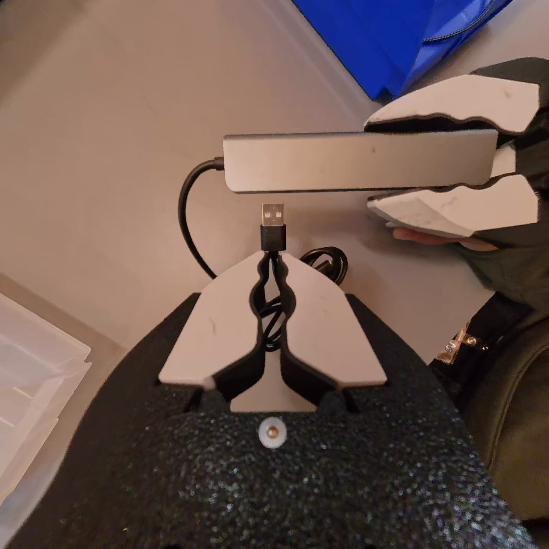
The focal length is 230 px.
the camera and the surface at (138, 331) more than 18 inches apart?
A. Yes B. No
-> B
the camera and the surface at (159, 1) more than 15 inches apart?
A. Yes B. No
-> B
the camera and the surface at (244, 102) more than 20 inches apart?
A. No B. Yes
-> A
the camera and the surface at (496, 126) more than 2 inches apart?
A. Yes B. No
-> A
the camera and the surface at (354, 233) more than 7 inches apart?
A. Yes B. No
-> A
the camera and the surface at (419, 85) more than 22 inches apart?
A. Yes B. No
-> B
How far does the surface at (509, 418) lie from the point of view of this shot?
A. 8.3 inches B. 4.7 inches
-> A
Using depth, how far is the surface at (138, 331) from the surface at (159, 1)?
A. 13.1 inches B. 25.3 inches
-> A
